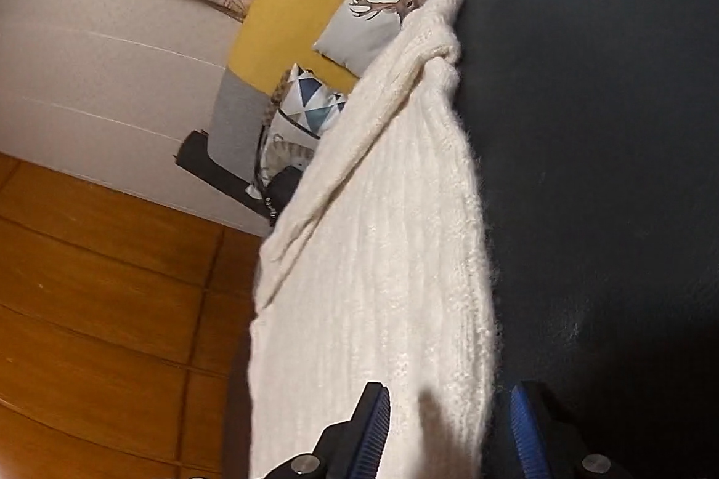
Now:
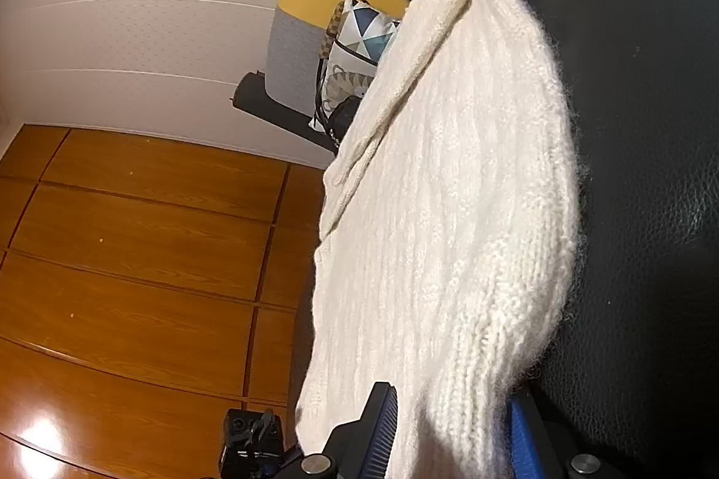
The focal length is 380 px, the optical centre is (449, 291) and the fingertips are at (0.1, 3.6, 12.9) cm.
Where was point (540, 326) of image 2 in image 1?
[475, 400]
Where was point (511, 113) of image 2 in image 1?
[436, 224]
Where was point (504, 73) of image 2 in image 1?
[431, 182]
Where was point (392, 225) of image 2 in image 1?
[328, 311]
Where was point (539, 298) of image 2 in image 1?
[465, 380]
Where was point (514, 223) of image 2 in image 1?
[441, 330]
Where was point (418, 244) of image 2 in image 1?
[353, 332]
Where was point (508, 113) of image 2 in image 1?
[433, 223]
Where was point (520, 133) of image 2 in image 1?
[443, 245]
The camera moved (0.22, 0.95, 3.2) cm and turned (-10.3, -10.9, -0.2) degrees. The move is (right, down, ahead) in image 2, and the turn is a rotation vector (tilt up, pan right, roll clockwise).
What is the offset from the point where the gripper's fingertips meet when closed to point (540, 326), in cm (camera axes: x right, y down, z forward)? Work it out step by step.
In image 1: (475, 400)
Lens distortion: too large to triangulate
Estimated depth ≈ 12.2 cm
Right of the camera = (x − centre x) × depth ÷ focal length = (540 − 449) × 12.2 ÷ 380 = 2.9 cm
Down from the camera = (y − centre y) × depth ÷ focal length = (326 − 291) × 12.2 ÷ 380 = 1.1 cm
From the fingertips = (right, down, depth) − fingertips = (2.9, 1.1, 12.2) − (0.1, 3.6, 12.9) = (2.8, -2.5, -0.7) cm
Would the fingertips close on that exact spot? no
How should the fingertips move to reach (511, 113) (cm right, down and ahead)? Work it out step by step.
In image 1: (436, 224)
Lens distortion: too large to triangulate
Estimated depth ≈ 16.0 cm
Right of the camera ≈ 2.9 cm
Down from the camera ≈ -8.2 cm
From the fingertips = (right, down, depth) − fingertips = (2.9, -8.2, 16.0) − (0.1, 3.6, 12.9) = (2.8, -11.8, 3.1) cm
Would the fingertips close on that exact spot? no
